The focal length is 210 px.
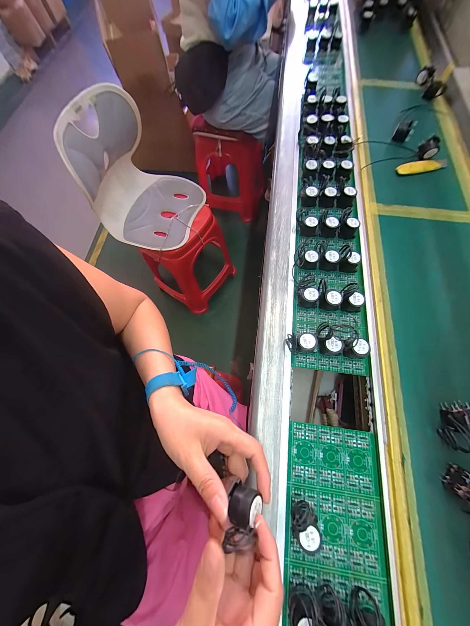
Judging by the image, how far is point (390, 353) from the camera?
0.280 meters

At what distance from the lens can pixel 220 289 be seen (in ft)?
3.879

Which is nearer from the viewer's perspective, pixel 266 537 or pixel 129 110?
pixel 266 537

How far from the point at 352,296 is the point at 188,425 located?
266mm

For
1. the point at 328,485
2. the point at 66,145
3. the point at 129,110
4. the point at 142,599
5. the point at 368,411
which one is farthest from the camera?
the point at 129,110

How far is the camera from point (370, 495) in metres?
0.243

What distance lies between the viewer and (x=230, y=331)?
1100mm

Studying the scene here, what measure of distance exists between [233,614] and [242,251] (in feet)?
4.666

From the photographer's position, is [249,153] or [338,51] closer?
[338,51]

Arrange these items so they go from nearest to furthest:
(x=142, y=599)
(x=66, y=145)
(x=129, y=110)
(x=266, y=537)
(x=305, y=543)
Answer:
(x=266, y=537) → (x=305, y=543) → (x=142, y=599) → (x=66, y=145) → (x=129, y=110)

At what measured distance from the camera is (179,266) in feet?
2.719

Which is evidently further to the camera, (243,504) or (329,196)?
(329,196)

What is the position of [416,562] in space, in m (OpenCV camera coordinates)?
(0.184, 0.254, 0.213)

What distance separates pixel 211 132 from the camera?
0.998 metres

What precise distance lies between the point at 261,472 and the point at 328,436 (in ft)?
0.395

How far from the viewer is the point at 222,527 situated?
0.568ft

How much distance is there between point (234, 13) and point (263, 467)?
1136 mm

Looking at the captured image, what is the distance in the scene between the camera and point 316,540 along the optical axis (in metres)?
0.214

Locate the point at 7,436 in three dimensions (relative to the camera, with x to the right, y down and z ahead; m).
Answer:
(-0.169, 0.092, 0.155)

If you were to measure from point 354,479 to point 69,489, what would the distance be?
0.302 metres

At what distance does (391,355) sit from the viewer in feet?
0.914

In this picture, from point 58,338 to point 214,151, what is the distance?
125.6 centimetres

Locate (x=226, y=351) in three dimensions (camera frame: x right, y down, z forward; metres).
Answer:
(-0.045, 0.196, 1.059)
